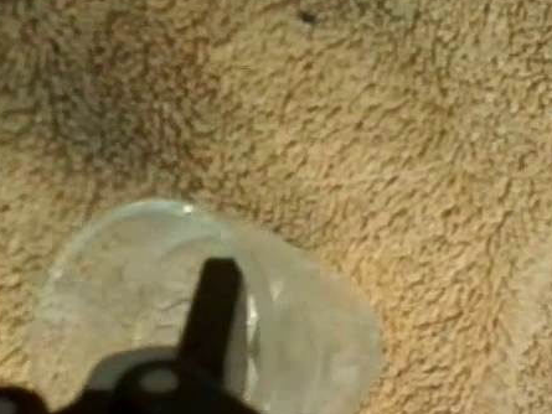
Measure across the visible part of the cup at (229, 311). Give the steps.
Real size ≈ 8.0 cm
Endpoints: (42, 287), (378, 330)
Size in pixels = sqrt((378 - 42)^2 + (330 - 287)^2) = 339 px
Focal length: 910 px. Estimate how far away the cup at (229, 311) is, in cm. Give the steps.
Depth = focal length * real size / size in pixels = 910 * 8.0 / 339 = 21.5 cm
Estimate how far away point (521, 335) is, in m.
0.238
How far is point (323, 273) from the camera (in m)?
0.211
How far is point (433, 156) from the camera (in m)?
0.213
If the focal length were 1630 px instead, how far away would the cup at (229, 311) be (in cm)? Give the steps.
Depth = focal length * real size / size in pixels = 1630 * 8.0 / 339 = 38.5 cm
